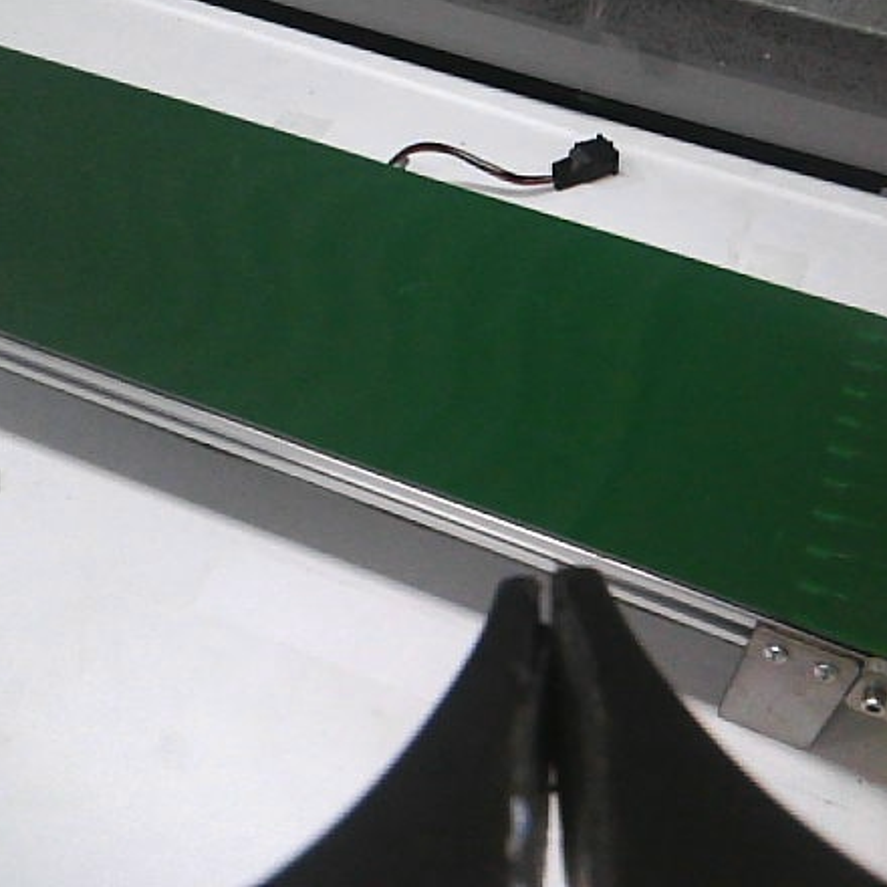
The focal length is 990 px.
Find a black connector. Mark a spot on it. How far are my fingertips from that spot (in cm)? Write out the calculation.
Where the fingertips would meet: pixel (567, 652), depth ≈ 11.7 cm
Black connector: pixel (595, 160), depth ≈ 55.1 cm
Ahead = object depth − fingertip depth = 55.1 − 11.7 = 43.4 cm
Right of the fingertips ≈ 2.7 cm
Down from the fingertips ≈ -15.4 cm
Total distance = √(ahead² + right² + down²) = √(43.4² + 2.7² + (-15.4)²) = 46.1 cm
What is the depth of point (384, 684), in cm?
36.1
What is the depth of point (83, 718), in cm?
34.7
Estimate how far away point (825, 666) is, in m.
0.307
